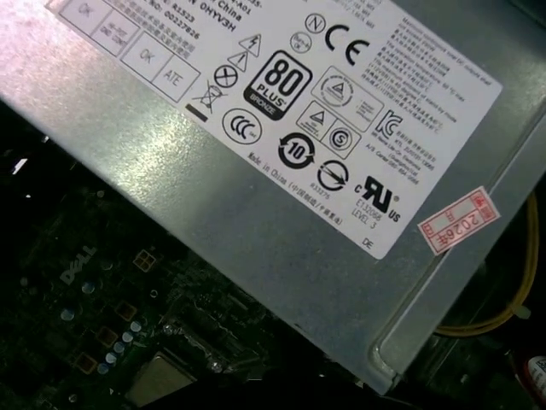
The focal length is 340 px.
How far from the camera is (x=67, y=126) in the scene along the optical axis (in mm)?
63

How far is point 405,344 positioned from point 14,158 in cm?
18.9

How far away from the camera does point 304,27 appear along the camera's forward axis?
0.214 feet

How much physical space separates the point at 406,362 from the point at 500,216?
1.31 inches

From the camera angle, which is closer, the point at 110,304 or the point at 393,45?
the point at 393,45

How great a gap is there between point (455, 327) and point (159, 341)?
158 mm

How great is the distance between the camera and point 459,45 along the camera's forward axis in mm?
66

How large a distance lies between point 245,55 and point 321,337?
0.181ft

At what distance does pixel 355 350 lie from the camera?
0.062 m

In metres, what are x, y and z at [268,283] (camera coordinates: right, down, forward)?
(-0.001, 0.014, 0.062)

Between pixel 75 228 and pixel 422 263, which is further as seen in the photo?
pixel 75 228

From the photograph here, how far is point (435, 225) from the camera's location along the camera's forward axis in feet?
0.210

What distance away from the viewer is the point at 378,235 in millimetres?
64

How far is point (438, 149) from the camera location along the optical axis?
6.5 centimetres

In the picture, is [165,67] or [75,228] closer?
[165,67]

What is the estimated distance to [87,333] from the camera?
19.6 centimetres

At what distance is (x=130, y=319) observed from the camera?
7.53 inches

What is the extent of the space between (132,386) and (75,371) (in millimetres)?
36

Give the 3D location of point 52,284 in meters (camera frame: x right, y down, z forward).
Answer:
(-0.130, 0.044, 0.197)

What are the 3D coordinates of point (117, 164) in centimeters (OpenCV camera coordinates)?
(-2.9, -0.8, 6.3)

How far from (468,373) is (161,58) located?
0.244m
